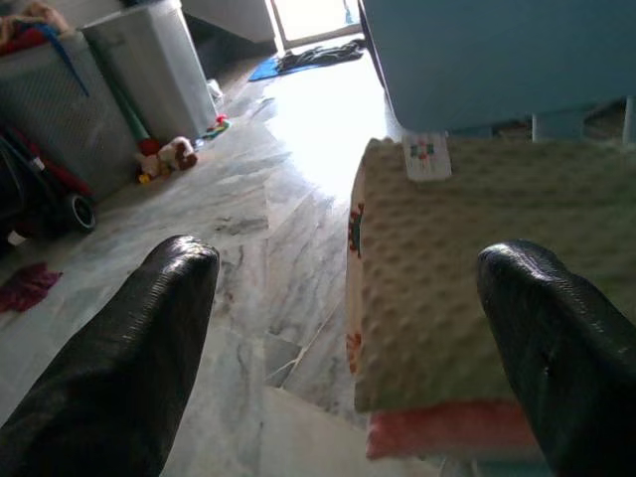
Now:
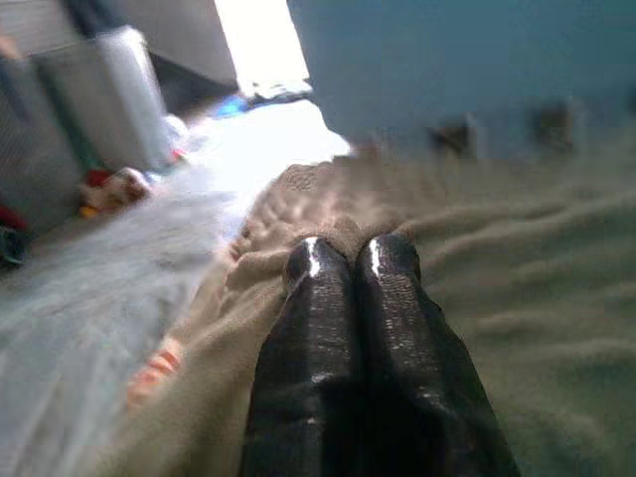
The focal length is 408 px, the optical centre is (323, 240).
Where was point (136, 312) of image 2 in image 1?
hidden
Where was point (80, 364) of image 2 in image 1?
hidden
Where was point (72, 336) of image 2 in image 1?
hidden
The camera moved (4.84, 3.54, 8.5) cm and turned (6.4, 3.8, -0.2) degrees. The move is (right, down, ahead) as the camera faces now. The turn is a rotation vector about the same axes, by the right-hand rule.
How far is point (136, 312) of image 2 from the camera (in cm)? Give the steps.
Same point in image 1: hidden, so can't triangulate
Depth by eye ≈ 98.4 cm
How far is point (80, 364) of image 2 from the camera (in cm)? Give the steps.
Same point in image 1: hidden, so can't triangulate
Depth by eye ≈ 88.3 cm
